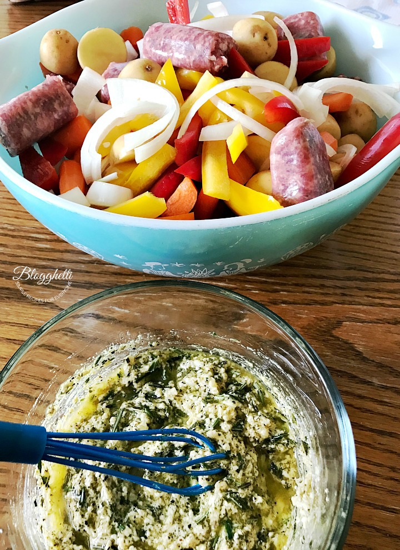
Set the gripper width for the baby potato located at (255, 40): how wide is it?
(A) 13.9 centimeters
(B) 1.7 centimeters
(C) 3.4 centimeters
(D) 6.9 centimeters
C
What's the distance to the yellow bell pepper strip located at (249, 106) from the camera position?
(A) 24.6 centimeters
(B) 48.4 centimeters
B
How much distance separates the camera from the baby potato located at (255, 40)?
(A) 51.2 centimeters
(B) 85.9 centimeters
A
